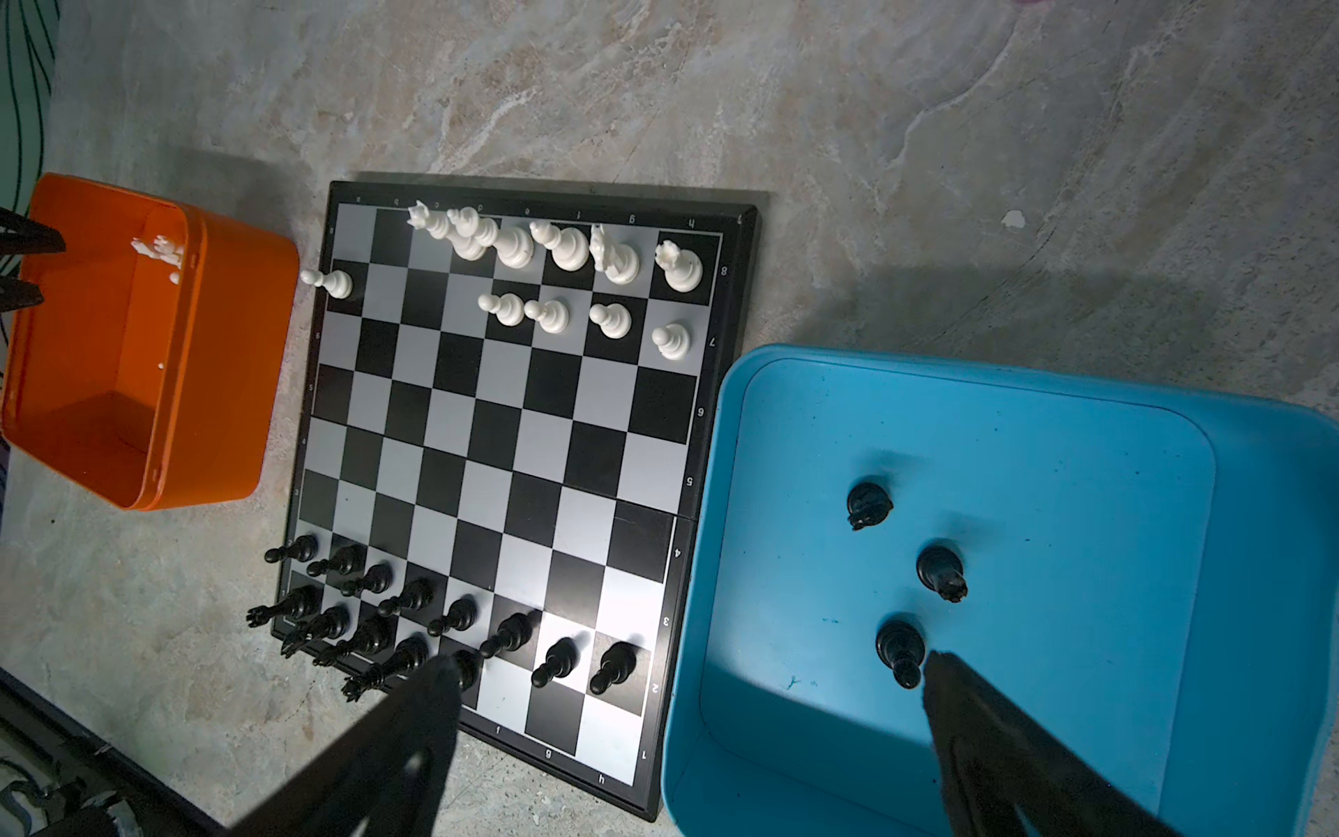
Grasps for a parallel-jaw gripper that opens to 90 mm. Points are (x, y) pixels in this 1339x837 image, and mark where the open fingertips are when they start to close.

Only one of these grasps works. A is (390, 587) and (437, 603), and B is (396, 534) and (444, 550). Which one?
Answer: A

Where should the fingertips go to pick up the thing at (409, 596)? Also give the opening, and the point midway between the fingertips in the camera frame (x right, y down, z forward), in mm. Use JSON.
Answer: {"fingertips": [[388, 587], [439, 608]], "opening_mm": 39, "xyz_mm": [-157, 99, 268]}

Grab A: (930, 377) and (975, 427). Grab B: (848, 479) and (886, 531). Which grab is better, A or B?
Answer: B

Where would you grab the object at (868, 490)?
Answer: [[856, 465], [879, 543]]

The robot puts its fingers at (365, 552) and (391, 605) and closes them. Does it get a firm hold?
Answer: Yes

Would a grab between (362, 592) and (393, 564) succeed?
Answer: Yes

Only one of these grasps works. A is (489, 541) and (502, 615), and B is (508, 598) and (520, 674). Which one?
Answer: B

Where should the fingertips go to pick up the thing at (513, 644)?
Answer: [[492, 607], [529, 662]]

